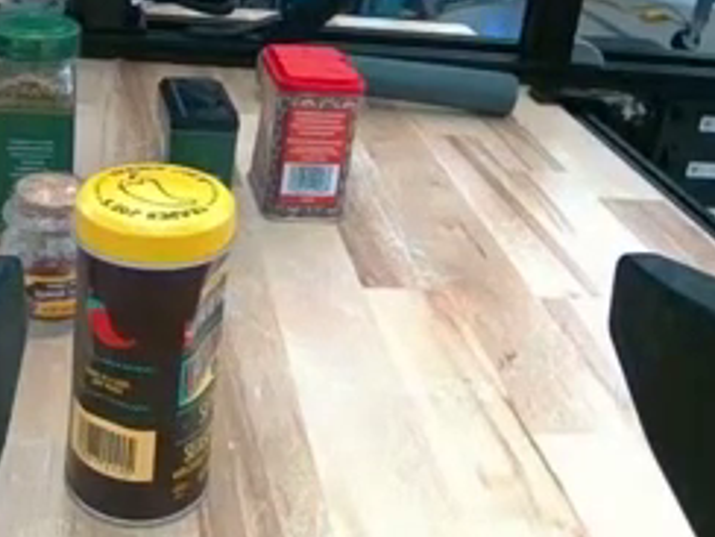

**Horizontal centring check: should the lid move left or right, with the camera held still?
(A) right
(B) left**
A

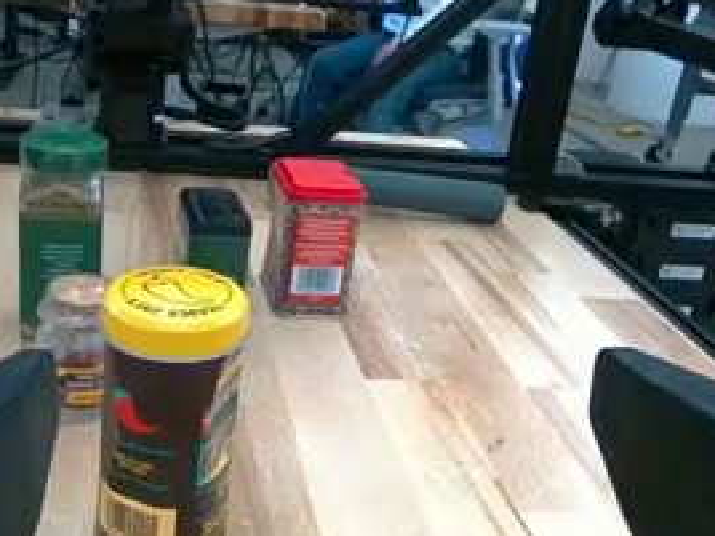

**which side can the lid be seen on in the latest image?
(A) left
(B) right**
A

